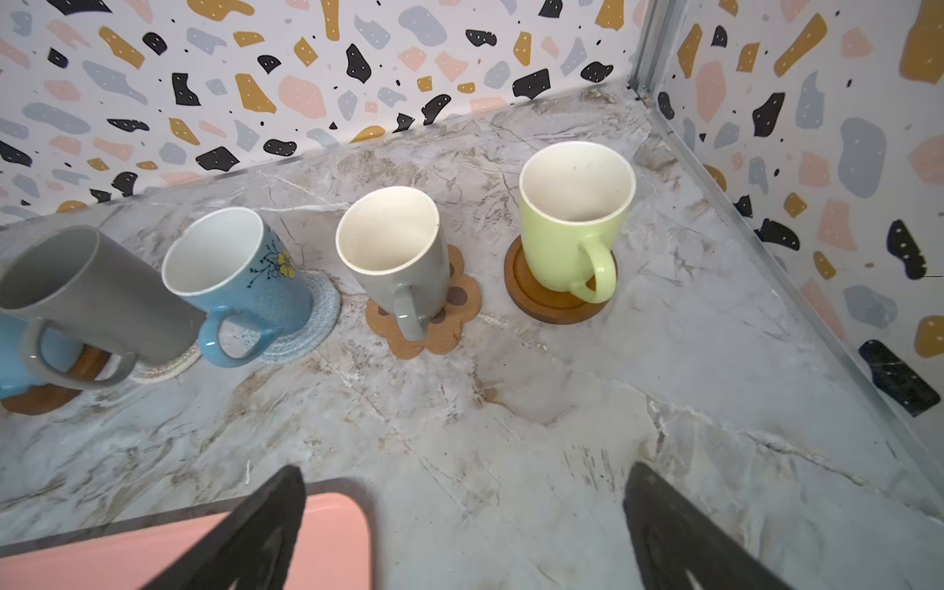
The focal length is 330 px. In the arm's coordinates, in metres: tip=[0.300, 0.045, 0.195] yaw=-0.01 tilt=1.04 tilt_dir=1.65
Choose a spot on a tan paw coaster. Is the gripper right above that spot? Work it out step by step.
Tan paw coaster: at (463, 300)
Spot straight below the gripper: (502, 502)
Error right in the picture ≈ -0.026 m
Error up in the picture ≈ 0.163 m
Picture right, in the arm's axes = (cos(yaw), sin(yaw)) = (cos(-0.01), sin(-0.01)) = (1.000, -0.010)
Picture up, in the arm's axes = (-sin(yaw), cos(yaw)) = (0.010, 1.000)
Move = error right × picture right + error up × picture up = -0.026 × (1.000, -0.010) + 0.163 × (0.010, 1.000) = (-0.024, 0.163) m
Goal = tip + move = (0.300, 0.045) + (-0.024, 0.163) = (0.276, 0.208) m
Length of the move = √((-0.024)² + 0.163²) = 0.165 m
Lined up (within 0.02 m)? 0.165 ≥ 0.02, so no
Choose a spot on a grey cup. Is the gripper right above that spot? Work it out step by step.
Grey cup: at (388, 238)
Spot straight below the gripper: (502, 502)
Error right in the picture ≈ -0.083 m
Error up in the picture ≈ 0.189 m
Picture right, in the arm's axes = (cos(yaw), sin(yaw)) = (cos(-0.01), sin(-0.01)) = (1.000, -0.010)
Picture up, in the arm's axes = (-sin(yaw), cos(yaw)) = (0.010, 1.000)
Move = error right × picture right + error up × picture up = -0.083 × (1.000, -0.010) + 0.189 × (0.010, 1.000) = (-0.081, 0.190) m
Goal = tip + move = (0.300, 0.045) + (-0.081, 0.190) = (0.219, 0.235) m
Length of the move = √((-0.081)² + 0.190²) = 0.207 m
Lined up (within 0.02 m)? 0.207 ≥ 0.02, so no
